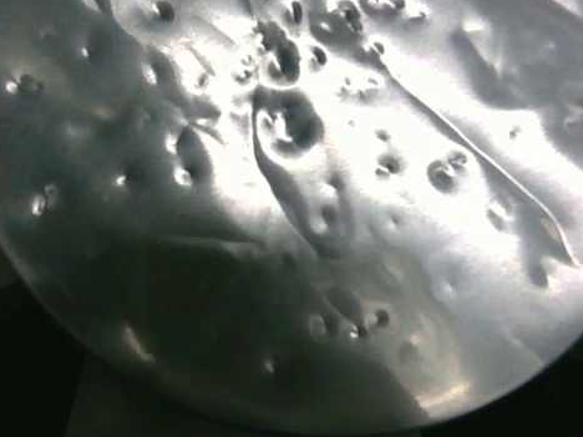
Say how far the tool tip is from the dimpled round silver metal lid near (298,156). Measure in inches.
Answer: about 3.8 inches
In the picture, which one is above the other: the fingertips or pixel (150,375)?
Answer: the fingertips
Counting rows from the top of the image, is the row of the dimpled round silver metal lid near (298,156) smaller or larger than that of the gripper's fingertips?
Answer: smaller
